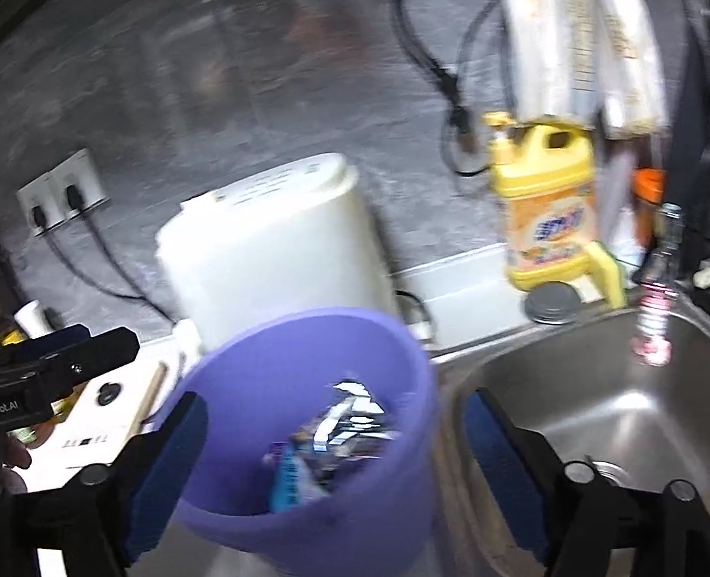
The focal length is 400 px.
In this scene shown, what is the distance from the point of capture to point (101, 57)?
1.355 feet

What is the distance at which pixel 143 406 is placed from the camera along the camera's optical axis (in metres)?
0.519

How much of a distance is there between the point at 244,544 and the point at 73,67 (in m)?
0.619

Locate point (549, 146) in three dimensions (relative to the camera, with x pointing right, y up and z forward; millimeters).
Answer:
(246, 177, 443)

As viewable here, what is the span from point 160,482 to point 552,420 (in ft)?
1.752

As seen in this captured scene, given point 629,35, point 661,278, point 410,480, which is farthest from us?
point 629,35

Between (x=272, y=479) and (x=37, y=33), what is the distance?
693 mm

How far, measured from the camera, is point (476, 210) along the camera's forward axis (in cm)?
55.0

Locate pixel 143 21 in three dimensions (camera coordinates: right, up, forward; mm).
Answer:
(-279, 359, 399)

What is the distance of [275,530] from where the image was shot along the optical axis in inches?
6.28

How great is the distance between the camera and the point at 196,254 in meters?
0.317

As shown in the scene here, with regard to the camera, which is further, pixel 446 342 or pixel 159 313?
pixel 159 313

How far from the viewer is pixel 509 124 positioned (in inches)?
16.86

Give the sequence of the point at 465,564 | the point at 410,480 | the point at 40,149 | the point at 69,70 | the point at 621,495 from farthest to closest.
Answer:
the point at 40,149 → the point at 69,70 → the point at 465,564 → the point at 410,480 → the point at 621,495

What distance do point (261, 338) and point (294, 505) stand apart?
13.6 centimetres

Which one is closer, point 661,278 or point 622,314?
point 661,278

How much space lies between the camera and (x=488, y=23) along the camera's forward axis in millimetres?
425

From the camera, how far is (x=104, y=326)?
612 millimetres

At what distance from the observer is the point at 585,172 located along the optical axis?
44.5cm

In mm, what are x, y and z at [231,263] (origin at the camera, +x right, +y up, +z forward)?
(-101, 20, 320)

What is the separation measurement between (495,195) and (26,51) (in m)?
0.736

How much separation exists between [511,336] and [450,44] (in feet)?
1.237

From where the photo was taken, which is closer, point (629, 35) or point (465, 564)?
point (465, 564)
